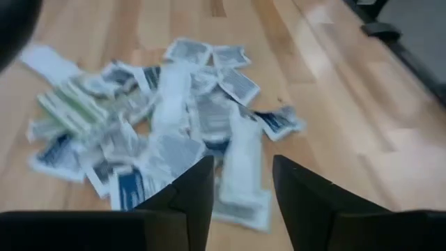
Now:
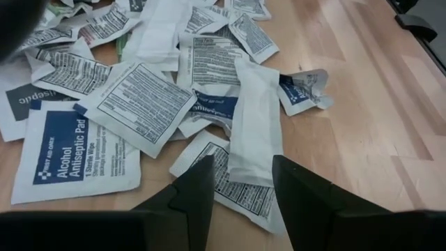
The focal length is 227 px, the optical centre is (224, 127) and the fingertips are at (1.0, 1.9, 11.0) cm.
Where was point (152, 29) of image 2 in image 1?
[167, 101]
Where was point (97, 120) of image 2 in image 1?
[147, 174]
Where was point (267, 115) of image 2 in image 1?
[250, 155]
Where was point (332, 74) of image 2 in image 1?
[306, 97]
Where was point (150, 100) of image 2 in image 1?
[176, 153]
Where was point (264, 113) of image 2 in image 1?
[247, 154]
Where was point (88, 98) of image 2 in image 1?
[139, 160]
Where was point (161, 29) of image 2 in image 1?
[173, 100]
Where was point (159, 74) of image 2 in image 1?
[178, 134]
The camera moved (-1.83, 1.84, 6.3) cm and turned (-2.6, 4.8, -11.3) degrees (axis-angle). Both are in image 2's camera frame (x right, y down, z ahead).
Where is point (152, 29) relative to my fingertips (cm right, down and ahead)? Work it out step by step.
Match in image 1: (167, 101)
Lens distortion: small
With the camera's turn undone = (167, 101) rotated by (2.6, -4.8, 11.3) degrees = (153, 77)
Disparity in y = 77 - 29 = 48 px
Pixels from centre = 77 - 127 = -50 px
Depth = (focal length · move down - pixels from centre · move ahead) / disparity = (227 · 1.84 - (-50) · 6.3) / 48 = (417.68 - (-315)) / 48 = 732.68 / 48 = 15.3 cm
Right of the camera = (x - centre x) · depth / focal length = (152 - 224) · 15.3 / 227 = -4.9 cm
Down from the camera = (y - centre y) · depth / focal length = (29 - 127) · 15.3 / 227 = -6.6 cm
From the fingertips = (right, down, depth) - fingertips = (-4.9, -6.6, 15.3) - (1.0, 1.9, 11.0) = (-5.9, -8.5, 4.3) cm
Would the fingertips close on that exact spot? no
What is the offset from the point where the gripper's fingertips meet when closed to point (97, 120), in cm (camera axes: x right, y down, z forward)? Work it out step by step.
Match in image 1: (147, 174)
Lens distortion: small
With the camera's turn undone = (147, 174) rotated by (2.6, -4.8, 11.3) degrees = (119, 147)
Disparity in y = 147 - 120 = 27 px
Pixels from centre = 147 - 127 = 20 px
Depth = (focal length · move down - pixels from centre · move ahead) / disparity = (227 · 1.84 - 20 · 6.3) / 27 = (417.68 - 126) / 27 = 291.68 / 27 = 10.8 cm
Right of the camera = (x - centre x) · depth / focal length = (97 - 224) · 10.8 / 227 = -6.0 cm
Down from the camera = (y - centre y) · depth / focal length = (120 - 127) · 10.8 / 227 = -0.3 cm
From the fingertips = (right, down, depth) - fingertips = (-6.0, -0.3, 10.8) - (1.0, 1.9, 11.0) = (-7.0, -2.2, -0.2) cm
Would the fingertips close on that exact spot? no
